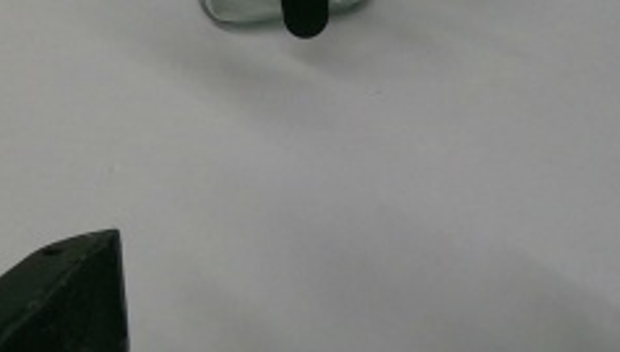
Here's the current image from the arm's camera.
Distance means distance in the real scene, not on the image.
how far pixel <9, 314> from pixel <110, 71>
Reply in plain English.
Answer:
Looks like 7 inches.
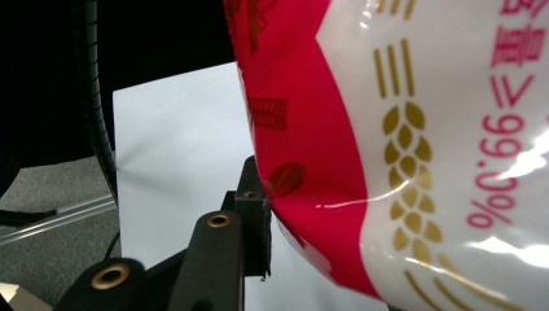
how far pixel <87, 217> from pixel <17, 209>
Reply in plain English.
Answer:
Looks like 12 inches.
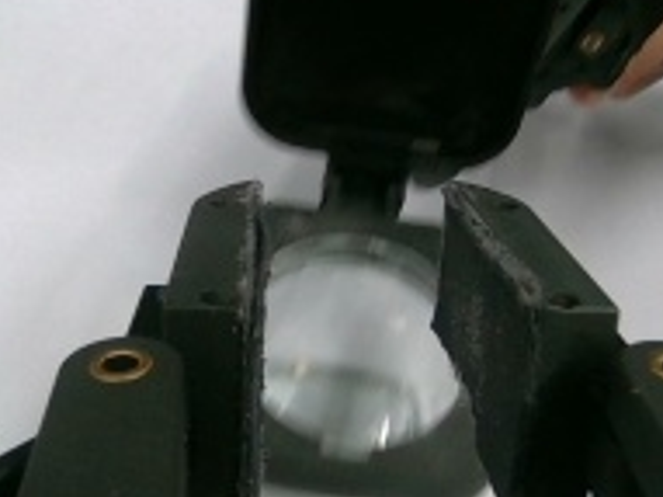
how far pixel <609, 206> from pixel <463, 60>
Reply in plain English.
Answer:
Looks like 6 inches.
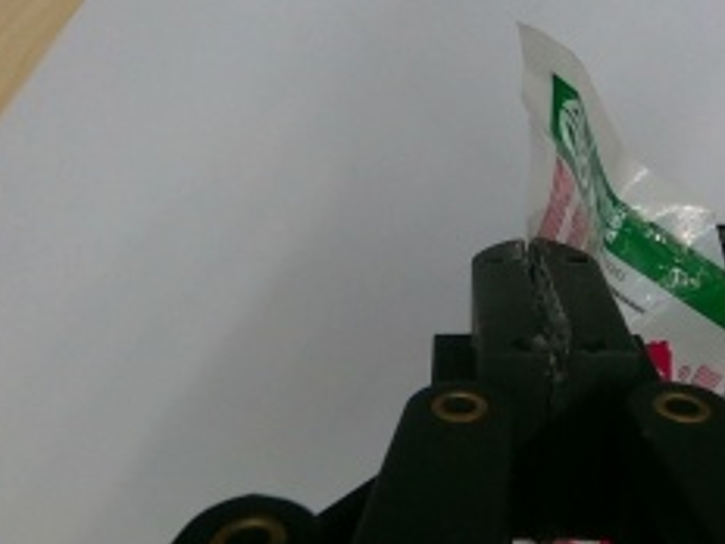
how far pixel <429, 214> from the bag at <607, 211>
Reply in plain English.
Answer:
Looks like 7 inches.
